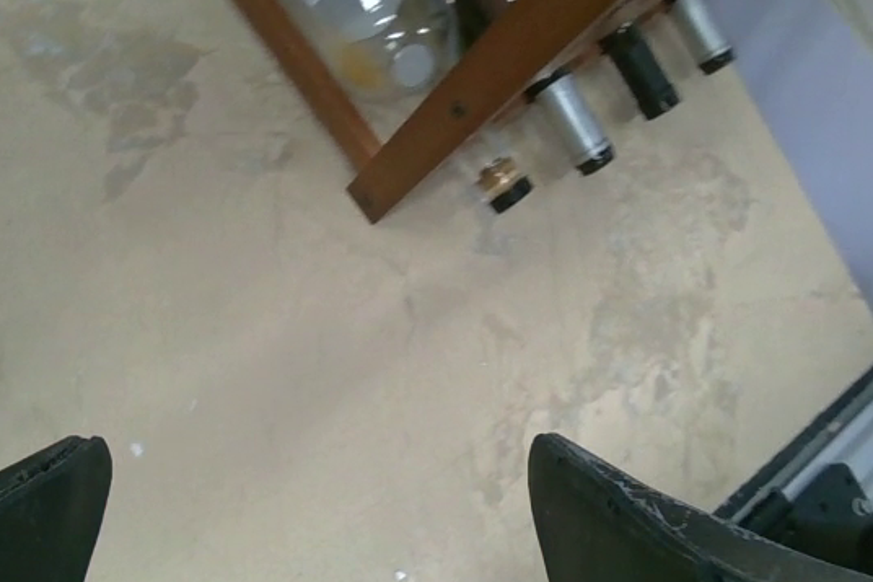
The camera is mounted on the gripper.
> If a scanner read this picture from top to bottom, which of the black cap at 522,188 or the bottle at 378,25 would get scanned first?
the bottle
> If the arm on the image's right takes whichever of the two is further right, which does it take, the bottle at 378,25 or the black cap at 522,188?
the black cap
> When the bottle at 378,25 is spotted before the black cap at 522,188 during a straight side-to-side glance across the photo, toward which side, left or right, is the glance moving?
right
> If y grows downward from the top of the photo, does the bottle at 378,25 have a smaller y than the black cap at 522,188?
yes
